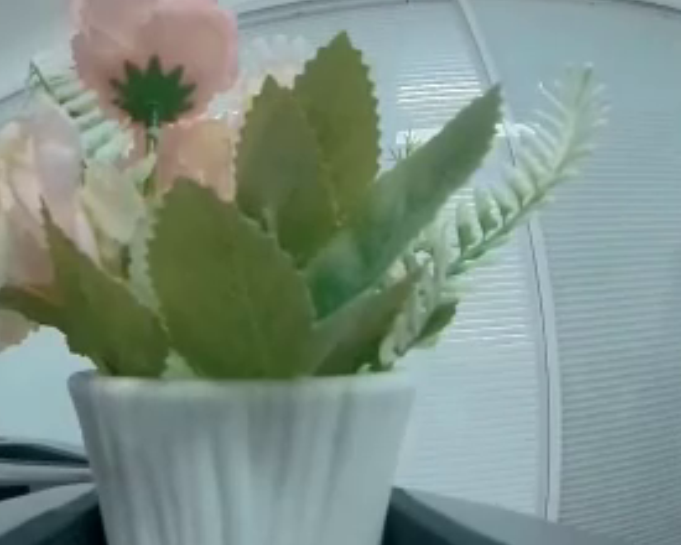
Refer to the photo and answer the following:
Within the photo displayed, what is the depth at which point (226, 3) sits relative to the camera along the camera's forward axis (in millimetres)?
1195

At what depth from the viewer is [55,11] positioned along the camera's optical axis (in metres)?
1.262

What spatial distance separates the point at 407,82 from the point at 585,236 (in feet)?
2.191

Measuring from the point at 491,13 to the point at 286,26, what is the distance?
0.698m

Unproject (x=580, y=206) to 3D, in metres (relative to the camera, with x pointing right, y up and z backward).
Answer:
(0.675, 0.186, -1.016)

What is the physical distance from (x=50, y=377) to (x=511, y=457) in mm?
1391

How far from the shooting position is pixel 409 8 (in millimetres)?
1196

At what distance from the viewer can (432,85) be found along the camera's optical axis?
1114mm

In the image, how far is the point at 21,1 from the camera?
1.311m

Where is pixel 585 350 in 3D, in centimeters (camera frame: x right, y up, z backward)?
(65.4, -19.0, -94.2)

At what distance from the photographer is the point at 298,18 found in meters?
1.202

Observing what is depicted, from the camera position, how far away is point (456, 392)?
37.33 inches

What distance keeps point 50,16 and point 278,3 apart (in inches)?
45.93

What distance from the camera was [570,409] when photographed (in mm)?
913

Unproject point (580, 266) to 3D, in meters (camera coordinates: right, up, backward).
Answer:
(0.651, 0.024, -0.984)

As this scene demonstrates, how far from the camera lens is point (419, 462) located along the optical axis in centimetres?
91.8
